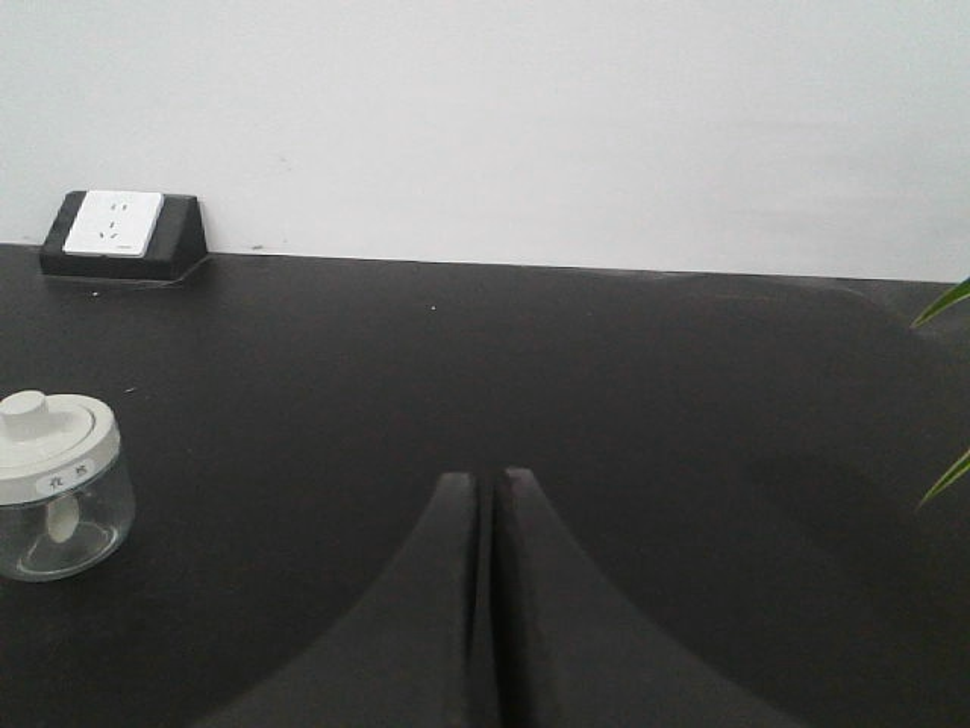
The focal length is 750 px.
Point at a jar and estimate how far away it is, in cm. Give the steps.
Pixel: (65, 486)
Endpoints: (67, 395), (67, 575)
Size in pixels = 575 - 395 = 180 px
Physical size ≈ 10.1 cm
Distance from the camera = focal length · physical size / size in pixels = 750 · 10.1 / 180 = 42.1 cm
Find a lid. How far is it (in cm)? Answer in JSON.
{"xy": [58, 439], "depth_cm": 40.6}
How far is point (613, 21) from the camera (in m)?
0.754
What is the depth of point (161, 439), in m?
0.555
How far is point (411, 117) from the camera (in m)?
0.808
